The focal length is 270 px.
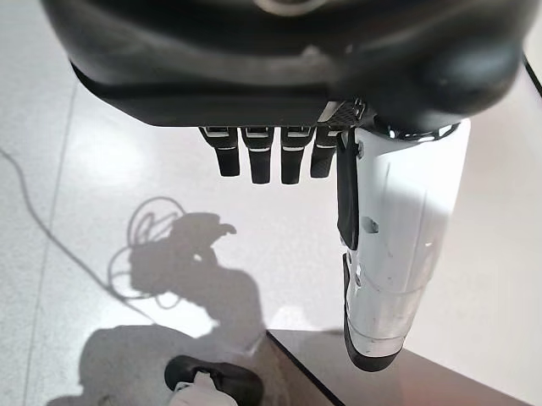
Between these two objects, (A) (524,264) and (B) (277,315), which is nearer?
(B) (277,315)

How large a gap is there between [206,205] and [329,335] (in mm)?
383

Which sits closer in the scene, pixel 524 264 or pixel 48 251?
pixel 48 251

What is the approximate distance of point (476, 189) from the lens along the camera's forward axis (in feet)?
2.676

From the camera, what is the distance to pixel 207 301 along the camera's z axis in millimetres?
535

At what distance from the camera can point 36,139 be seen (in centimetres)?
51.0

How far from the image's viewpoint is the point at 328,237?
654 millimetres

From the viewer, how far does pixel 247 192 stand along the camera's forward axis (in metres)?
0.623

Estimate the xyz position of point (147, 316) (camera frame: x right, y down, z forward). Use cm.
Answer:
(-23.6, 21.3, 49.6)

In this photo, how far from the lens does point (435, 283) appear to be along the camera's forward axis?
2.250 ft

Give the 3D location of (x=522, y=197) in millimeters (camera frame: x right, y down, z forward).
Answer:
(780, -4, 875)

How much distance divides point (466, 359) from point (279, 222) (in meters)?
0.564

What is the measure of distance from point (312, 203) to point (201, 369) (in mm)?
409

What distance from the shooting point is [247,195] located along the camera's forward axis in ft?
2.034

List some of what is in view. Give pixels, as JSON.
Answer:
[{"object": "brown stand", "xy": [364, 385]}]

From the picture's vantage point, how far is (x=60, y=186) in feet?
1.652

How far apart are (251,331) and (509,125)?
1077mm
